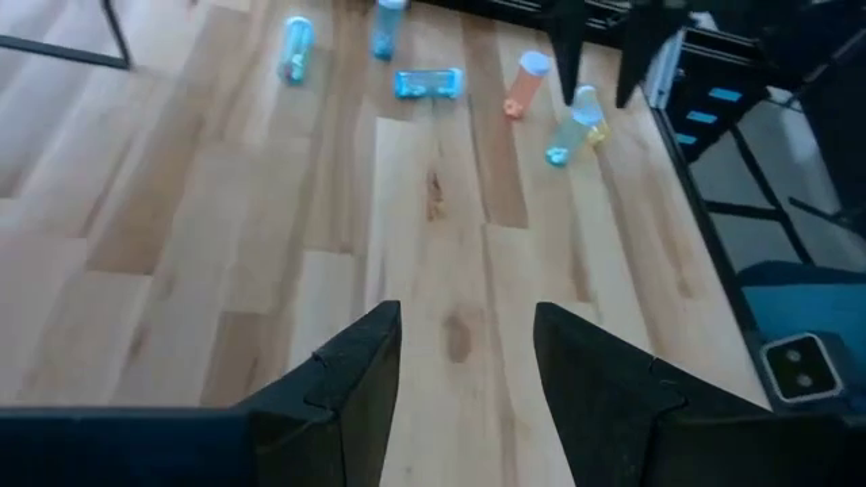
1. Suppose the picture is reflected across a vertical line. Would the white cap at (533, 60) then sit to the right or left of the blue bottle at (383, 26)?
Left.
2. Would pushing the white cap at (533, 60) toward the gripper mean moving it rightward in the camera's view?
No.
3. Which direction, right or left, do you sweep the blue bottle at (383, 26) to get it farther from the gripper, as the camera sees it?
Left.
